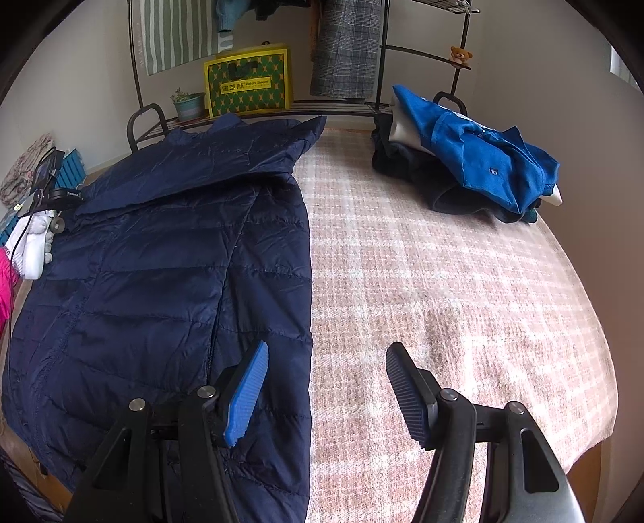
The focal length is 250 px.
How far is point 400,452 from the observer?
0.14 m

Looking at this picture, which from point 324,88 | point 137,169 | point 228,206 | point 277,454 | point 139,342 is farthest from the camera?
point 324,88

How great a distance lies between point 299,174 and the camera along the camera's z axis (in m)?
0.34

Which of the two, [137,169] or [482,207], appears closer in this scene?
[482,207]

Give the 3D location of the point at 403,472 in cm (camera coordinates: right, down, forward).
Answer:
(5.5, 13.3, 12.6)

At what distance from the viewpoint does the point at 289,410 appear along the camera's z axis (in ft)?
0.47

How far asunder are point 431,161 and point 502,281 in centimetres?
17.7

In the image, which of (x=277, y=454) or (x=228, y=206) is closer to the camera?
(x=277, y=454)

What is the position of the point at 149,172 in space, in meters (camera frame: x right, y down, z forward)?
(-0.297, -0.181, 0.316)

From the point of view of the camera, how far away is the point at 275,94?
0.73 meters

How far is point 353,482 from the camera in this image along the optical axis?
0.12 metres

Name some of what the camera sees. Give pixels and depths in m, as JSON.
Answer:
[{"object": "rack", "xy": [342, 107], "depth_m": 0.874}]

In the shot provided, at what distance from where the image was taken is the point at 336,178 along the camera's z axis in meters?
0.33

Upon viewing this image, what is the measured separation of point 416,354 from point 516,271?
0.19m

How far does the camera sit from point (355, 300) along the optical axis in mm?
211

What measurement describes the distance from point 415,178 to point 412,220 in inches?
2.67

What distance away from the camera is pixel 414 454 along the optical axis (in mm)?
134

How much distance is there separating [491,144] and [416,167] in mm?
142
